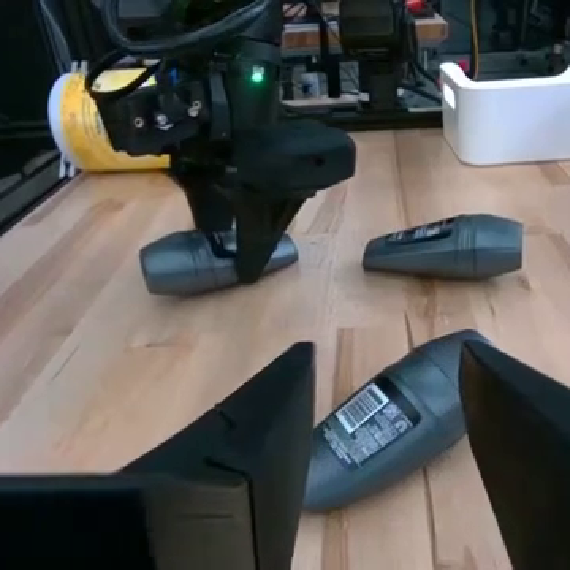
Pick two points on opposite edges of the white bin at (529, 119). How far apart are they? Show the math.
Actual span ≈ 8.3 cm
Edge pixels: (545, 78), (552, 160)
Span in the image = √((552 - 545)² + (160 - 78)²) = 82 px
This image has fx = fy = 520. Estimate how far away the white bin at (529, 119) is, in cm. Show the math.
Distance = focal length × actual span / span in the image = 520 × 8.3 / 82 = 52.6 cm
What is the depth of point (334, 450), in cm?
21.6
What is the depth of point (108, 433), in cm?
26.4
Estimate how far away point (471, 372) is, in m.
0.099
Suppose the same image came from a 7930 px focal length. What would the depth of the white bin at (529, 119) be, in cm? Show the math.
Distance = focal length × actual span / span in the image = 7930 × 8.3 / 82 = 802.7 cm
